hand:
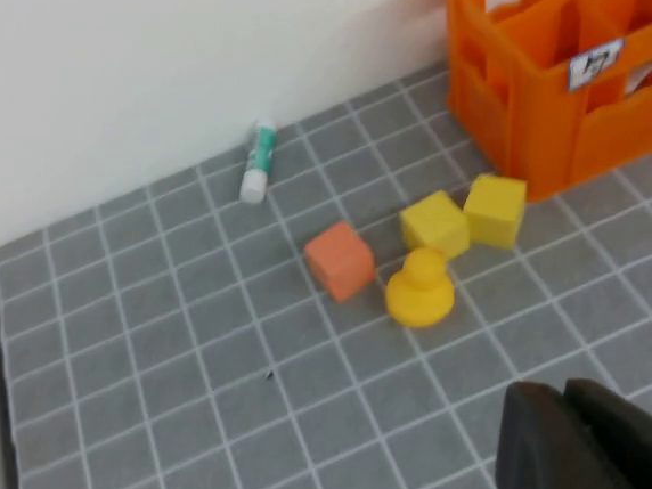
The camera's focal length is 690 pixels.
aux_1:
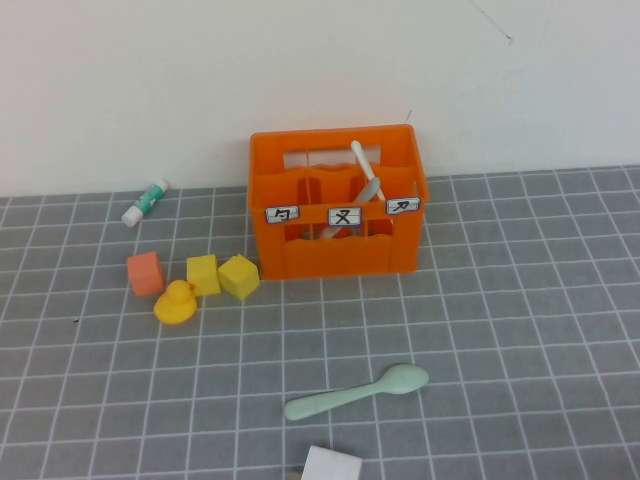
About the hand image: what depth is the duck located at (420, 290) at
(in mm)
476
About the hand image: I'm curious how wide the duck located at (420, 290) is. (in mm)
47
